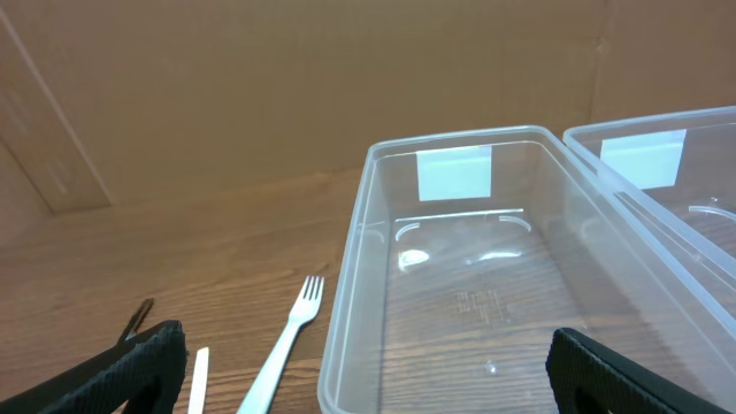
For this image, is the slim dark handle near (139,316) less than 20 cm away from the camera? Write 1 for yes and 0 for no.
0
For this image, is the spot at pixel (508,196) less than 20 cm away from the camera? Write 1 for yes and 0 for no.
0
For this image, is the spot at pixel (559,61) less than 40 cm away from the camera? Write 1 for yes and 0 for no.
0
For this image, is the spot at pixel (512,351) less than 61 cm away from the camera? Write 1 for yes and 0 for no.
1
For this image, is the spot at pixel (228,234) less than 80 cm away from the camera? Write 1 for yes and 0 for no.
1
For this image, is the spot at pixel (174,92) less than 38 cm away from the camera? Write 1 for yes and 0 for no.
0
